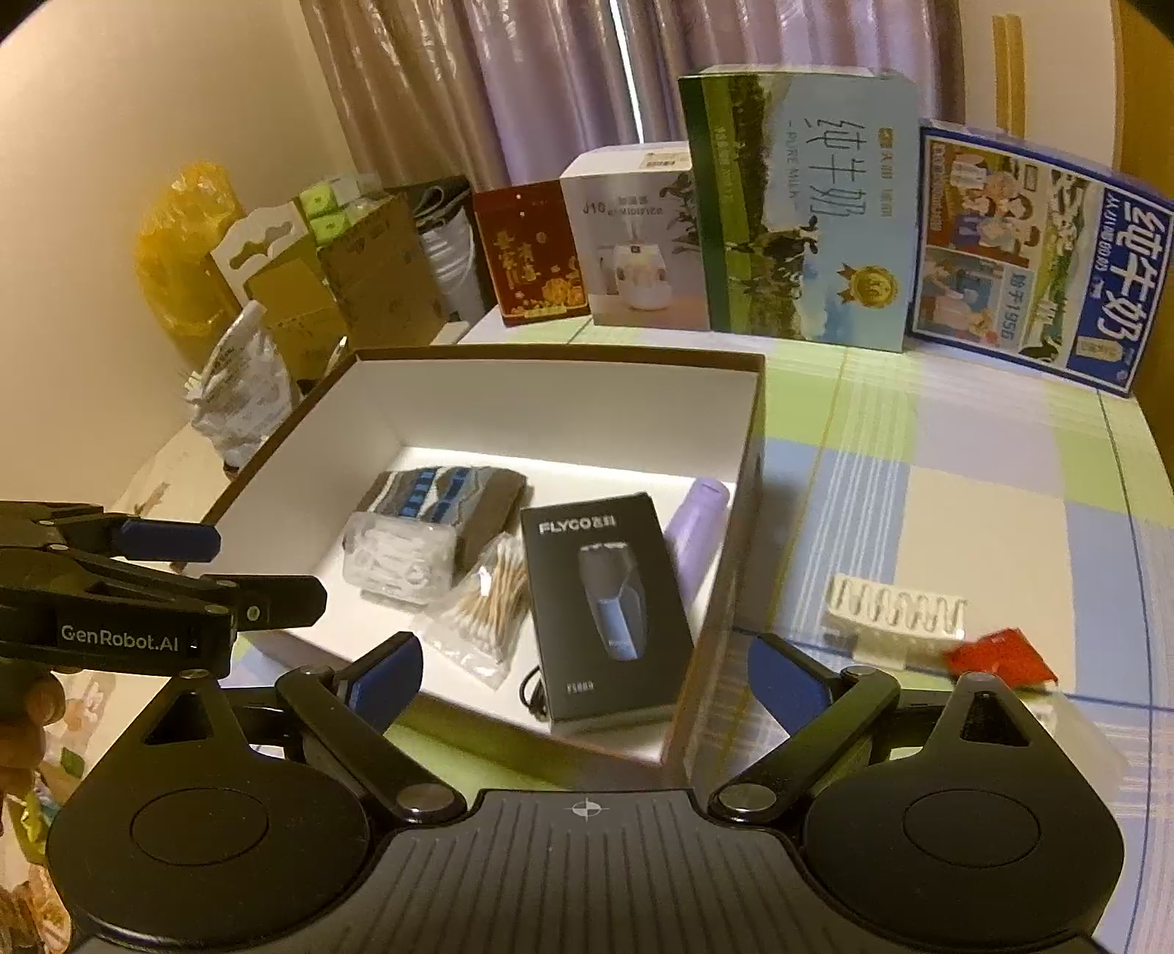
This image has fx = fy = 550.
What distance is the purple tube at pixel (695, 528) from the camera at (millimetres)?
Its depth is about 352 millimetres.
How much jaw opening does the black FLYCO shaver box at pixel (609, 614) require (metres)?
Probably around 0.078 metres.
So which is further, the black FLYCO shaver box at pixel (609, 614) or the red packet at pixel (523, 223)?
The red packet, I'd say.
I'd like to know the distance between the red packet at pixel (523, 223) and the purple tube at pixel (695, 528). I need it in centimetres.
Just about 38.2 centimetres.
